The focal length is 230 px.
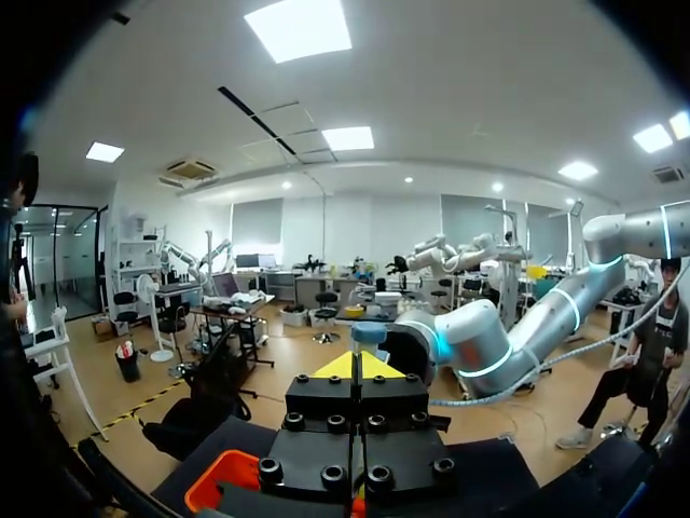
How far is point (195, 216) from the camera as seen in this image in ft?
14.653

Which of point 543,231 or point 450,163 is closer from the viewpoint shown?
point 450,163

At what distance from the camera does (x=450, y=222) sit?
4651 millimetres

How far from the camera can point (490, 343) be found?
288 mm

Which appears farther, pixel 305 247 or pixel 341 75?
pixel 305 247

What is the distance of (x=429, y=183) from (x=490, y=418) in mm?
3957

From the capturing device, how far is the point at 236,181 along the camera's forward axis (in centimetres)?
353.3

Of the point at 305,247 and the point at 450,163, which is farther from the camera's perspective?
the point at 305,247

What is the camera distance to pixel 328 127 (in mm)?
2273

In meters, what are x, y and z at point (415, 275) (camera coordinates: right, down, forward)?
(0.987, 0.094, 3.652)

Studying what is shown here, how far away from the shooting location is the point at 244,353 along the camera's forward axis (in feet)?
7.147

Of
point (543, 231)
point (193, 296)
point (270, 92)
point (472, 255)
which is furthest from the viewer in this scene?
point (543, 231)

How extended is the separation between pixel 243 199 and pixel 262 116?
11.509ft

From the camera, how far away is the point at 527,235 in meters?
4.391

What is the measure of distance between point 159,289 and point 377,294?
2.511 metres

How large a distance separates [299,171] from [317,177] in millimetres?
493

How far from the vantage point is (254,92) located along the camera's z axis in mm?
1435

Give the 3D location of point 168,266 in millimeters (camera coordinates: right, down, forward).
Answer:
(-2129, -46, 1975)

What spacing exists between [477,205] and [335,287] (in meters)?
3.623

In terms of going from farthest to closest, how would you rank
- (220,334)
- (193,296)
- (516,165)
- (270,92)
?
(193,296)
(516,165)
(220,334)
(270,92)

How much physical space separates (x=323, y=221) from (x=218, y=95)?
3728mm

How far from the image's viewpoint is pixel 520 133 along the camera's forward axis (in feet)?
5.768

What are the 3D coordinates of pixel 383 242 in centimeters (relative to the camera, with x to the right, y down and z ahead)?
(60.0, -59.0, 484.3)
